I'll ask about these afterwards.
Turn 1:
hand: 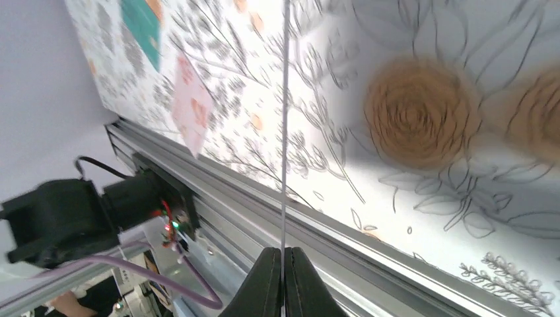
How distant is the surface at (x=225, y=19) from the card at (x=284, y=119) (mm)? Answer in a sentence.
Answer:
The actual distance between the card at (x=284, y=119) and the surface at (x=225, y=19) is close to 67 mm.
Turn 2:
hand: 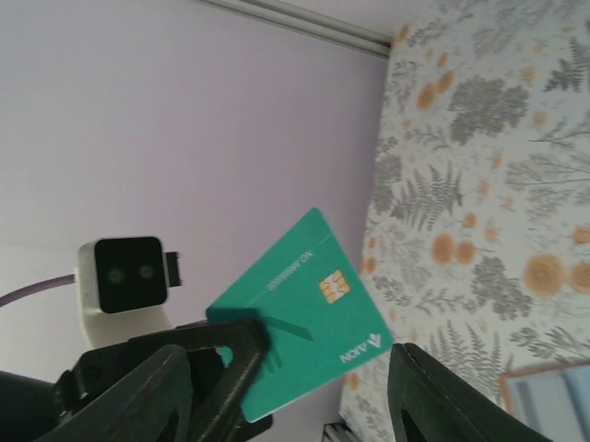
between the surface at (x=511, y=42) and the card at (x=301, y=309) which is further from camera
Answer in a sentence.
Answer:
Comparing how far the surface at (x=511, y=42) and the card at (x=301, y=309) are from the camera, the farther is the surface at (x=511, y=42).
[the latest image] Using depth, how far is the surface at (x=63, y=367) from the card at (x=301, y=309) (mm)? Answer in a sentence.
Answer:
The card at (x=301, y=309) lies at a distance from the surface at (x=63, y=367) of about 593 mm.
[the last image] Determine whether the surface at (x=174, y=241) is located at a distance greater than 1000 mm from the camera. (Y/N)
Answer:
N
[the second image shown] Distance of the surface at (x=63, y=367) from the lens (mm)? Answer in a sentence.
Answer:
The surface at (x=63, y=367) lies at roughly 582 mm from the camera.
